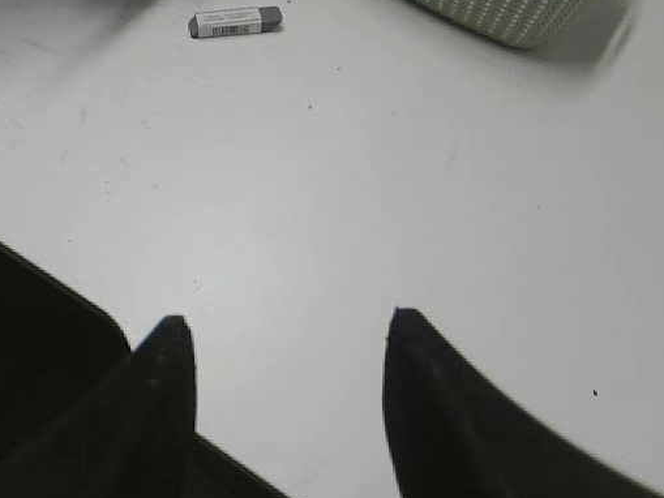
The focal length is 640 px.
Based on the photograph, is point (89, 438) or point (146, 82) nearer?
point (89, 438)

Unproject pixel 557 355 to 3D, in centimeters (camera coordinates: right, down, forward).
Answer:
(12.3, 5.8, 36.1)

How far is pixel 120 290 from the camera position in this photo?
0.34 metres

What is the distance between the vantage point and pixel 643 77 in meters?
0.48

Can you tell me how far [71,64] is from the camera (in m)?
0.41

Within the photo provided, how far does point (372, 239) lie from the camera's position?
0.38 meters

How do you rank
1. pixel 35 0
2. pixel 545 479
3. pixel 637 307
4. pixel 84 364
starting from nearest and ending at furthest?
pixel 545 479 < pixel 637 307 < pixel 35 0 < pixel 84 364

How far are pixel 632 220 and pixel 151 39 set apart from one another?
333mm

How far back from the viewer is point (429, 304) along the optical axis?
0.36m

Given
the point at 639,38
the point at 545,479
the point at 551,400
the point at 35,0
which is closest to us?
the point at 545,479

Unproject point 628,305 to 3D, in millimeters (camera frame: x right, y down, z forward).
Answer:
(171, 33, 383)

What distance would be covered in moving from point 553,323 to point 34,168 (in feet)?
1.02

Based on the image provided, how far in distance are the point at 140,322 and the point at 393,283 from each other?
0.14m

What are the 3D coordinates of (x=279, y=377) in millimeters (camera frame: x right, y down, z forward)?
(-27, 66, 332)

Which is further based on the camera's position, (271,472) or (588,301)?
(588,301)

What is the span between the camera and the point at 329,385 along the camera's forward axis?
334 mm

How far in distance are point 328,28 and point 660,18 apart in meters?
0.27

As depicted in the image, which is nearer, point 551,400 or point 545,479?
point 545,479

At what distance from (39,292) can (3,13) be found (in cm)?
73.7

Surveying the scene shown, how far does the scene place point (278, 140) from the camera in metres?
0.40

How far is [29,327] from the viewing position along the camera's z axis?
103.6 cm

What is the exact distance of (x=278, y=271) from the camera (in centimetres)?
36.0

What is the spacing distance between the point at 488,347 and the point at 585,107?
20.2 centimetres
